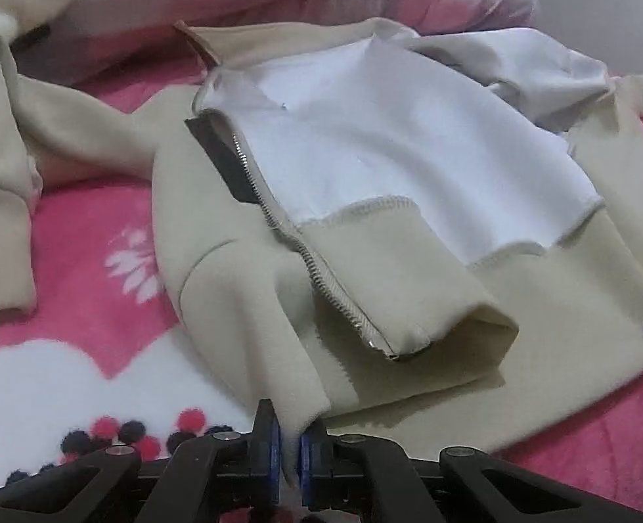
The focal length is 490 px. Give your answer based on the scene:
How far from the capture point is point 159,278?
237 mm

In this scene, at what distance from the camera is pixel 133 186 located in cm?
32.8

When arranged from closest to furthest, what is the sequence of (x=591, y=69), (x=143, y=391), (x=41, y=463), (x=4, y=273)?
(x=41, y=463) → (x=143, y=391) → (x=4, y=273) → (x=591, y=69)

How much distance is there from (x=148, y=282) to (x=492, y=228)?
0.585 feet

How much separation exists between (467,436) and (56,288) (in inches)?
8.18

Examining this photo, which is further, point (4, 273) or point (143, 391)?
point (4, 273)

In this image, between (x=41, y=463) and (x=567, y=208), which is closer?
(x=41, y=463)

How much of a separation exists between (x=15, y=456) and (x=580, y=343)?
23.5 centimetres

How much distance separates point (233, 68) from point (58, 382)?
40.9 cm

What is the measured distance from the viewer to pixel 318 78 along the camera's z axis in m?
0.49

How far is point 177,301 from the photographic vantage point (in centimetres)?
18.9

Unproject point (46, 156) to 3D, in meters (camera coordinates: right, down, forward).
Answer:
(-0.195, -0.080, 0.307)

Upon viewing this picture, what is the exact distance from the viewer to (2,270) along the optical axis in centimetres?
20.9

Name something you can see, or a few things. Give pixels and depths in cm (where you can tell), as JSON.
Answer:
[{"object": "pink bed blanket", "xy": [79, 237], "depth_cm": 27.2}, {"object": "cream zip-up jacket", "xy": [223, 237]}]

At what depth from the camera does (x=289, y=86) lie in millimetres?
474

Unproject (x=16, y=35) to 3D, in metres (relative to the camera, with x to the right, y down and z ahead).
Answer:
(-0.294, -0.232, 0.381)

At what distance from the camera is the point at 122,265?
24.7 centimetres

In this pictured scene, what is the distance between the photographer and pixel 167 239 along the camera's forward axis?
0.21 m
